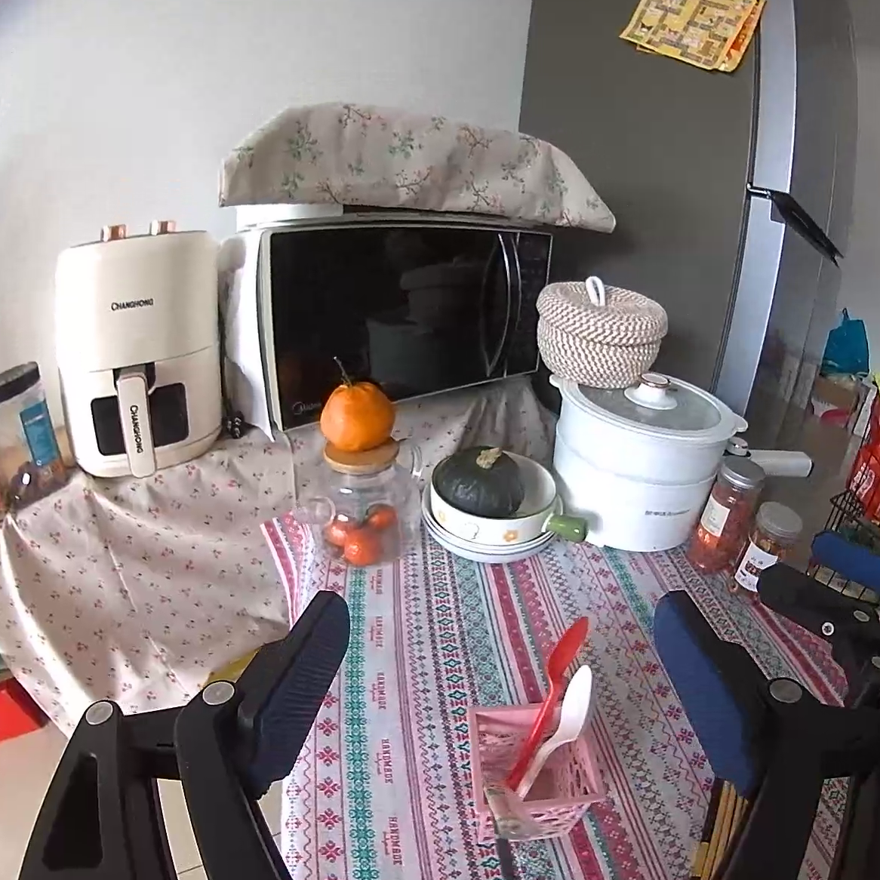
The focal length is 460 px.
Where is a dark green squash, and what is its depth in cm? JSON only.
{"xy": [478, 480], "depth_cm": 52.6}
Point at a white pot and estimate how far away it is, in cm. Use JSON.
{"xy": [638, 453], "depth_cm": 50.9}
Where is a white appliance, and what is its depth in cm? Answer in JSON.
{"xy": [139, 358], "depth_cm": 40.2}
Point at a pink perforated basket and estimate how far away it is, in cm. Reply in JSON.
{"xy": [566, 787], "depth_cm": 28.4}
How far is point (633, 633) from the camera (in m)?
0.48
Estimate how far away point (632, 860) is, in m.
0.25
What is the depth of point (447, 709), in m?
0.37
